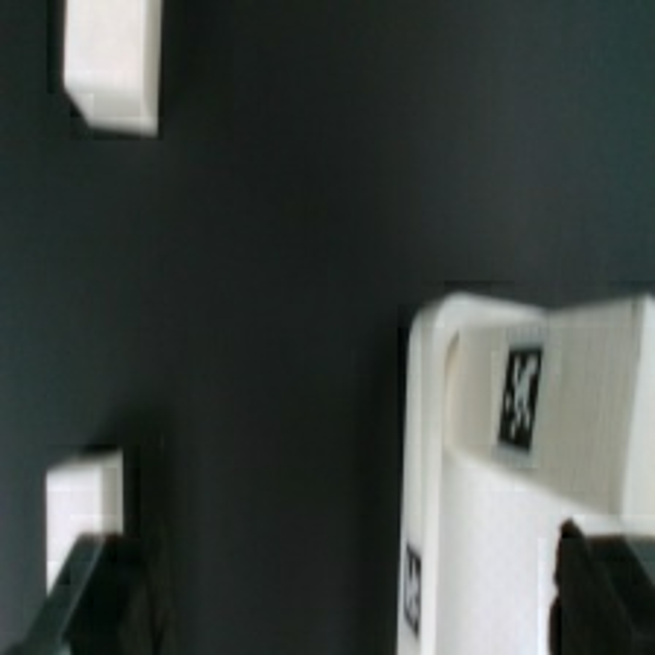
how far apart the surface at column 372, row 270 and the surface at column 95, row 440
1) 29.7 centimeters 2) 13.8 centimeters
2)
Tell me the distance between the surface at column 410, row 305 and the surface at column 217, row 185.
1) 5.9 centimeters 2) 17.7 centimeters 3) 10.2 centimeters
3)
Estimate, in the real 3D scene, the distance from the surface at column 527, row 501 to the surface at column 197, row 440.
1) 25.5 centimeters 2) 16.7 centimeters 3) 11.0 centimeters
2)
Distance of the surface at column 527, row 501 from the lens?
1) 112.4 centimeters 2) 51.9 centimeters 3) 24.0 centimeters
3)
Quick sanity check: the surface at column 95, row 440 more than 8.8 centimeters out from the camera?
1) Yes 2) No
1)
In this picture, how far from the camera is the surface at column 410, row 305?
1) 11.1 centimeters 2) 23.7 centimeters
2)
Estimate depth: the surface at column 217, row 185.
1) 35.3 centimeters 2) 55.6 centimeters 3) 87.7 centimeters 4) 22.4 centimeters
4)
The surface at column 197, row 440 — depth?
1) 11.1 centimeters 2) 21.7 centimeters
2)
